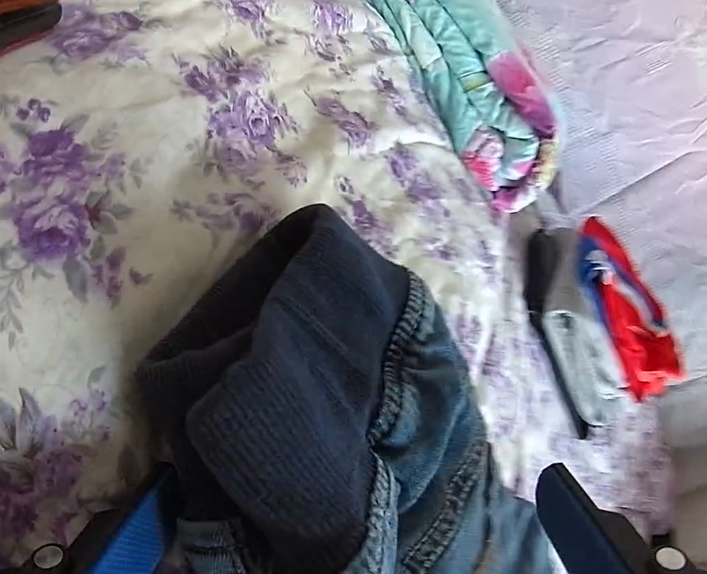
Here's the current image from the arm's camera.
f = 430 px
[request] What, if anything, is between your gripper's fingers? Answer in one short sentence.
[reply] A denim garment with a dark ribbed waistband is between your gripper's fingers.
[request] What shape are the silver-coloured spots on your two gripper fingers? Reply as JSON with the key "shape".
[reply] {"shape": "round"}
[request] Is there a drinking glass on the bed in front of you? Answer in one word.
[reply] No
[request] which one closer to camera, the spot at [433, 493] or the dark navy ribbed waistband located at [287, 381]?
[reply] The dark navy ribbed waistband located at [287, 381]
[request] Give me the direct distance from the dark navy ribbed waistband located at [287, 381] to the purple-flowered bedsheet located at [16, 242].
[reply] 7.2 cm
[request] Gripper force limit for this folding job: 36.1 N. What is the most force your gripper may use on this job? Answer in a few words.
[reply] 36.1 N
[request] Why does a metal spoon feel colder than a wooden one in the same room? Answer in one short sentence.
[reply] Metal conducts heat away from the hand faster than wood does.
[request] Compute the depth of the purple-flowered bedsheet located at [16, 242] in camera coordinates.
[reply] 7.6 cm
